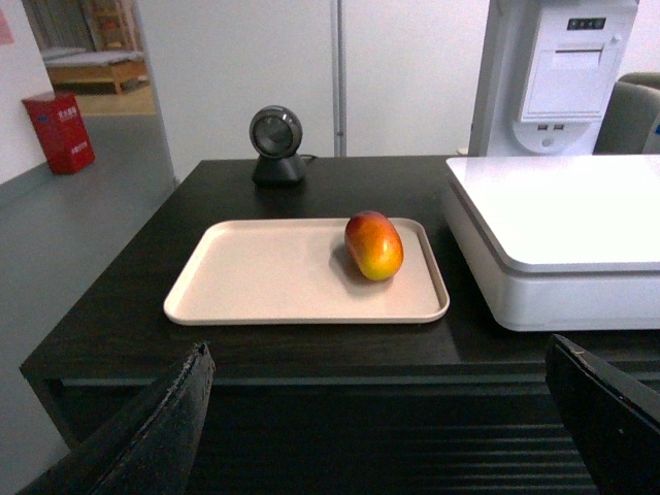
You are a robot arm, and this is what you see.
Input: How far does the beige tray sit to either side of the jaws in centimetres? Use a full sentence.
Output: Taken left-right from the claw, the beige tray is located 10.3 centimeters left.
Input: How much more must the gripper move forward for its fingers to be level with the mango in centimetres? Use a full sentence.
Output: In the pointing direction, the distance still to close between the jaws and the mango is 33.0 centimeters.
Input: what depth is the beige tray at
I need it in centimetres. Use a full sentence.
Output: The camera is separated from the beige tray by 49.4 centimeters.
